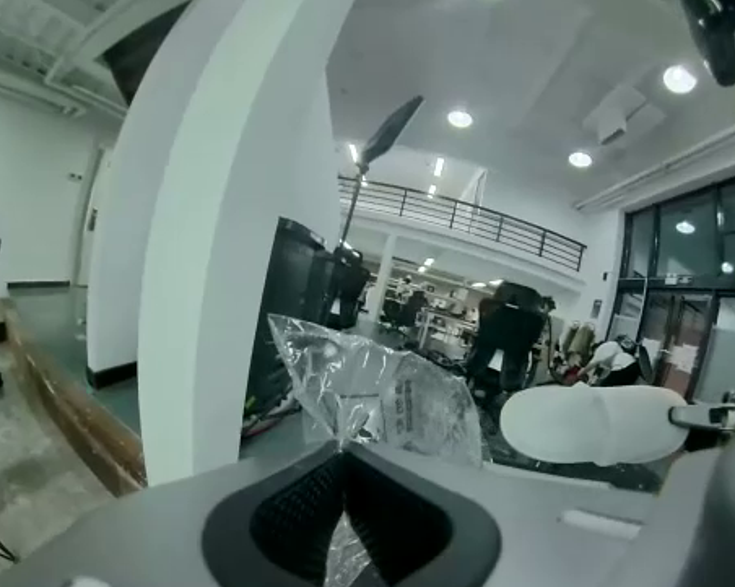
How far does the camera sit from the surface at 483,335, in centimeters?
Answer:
188 cm
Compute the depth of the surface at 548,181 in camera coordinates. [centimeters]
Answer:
545 cm
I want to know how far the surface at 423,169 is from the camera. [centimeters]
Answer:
632 cm
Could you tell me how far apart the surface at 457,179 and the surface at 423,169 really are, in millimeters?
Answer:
941 mm
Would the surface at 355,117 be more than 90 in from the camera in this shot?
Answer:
Yes
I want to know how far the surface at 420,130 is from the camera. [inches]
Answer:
219 in
